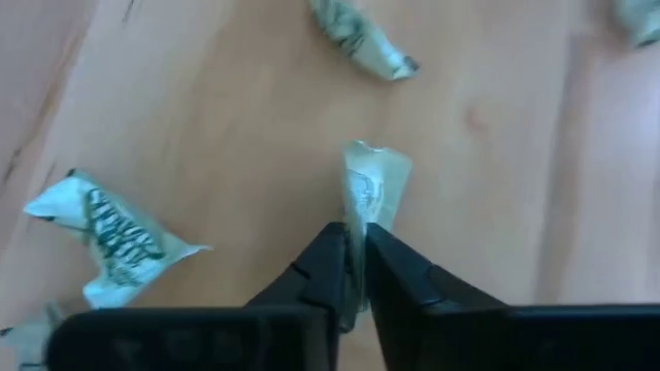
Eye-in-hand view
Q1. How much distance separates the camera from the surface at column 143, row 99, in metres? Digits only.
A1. 0.116

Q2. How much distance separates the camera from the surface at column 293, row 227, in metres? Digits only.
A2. 0.114

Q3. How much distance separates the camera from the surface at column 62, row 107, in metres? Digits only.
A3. 0.113

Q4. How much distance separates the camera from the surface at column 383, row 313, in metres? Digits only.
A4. 0.086

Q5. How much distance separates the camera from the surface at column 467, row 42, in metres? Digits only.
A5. 0.130

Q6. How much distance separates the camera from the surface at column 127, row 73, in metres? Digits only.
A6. 0.117

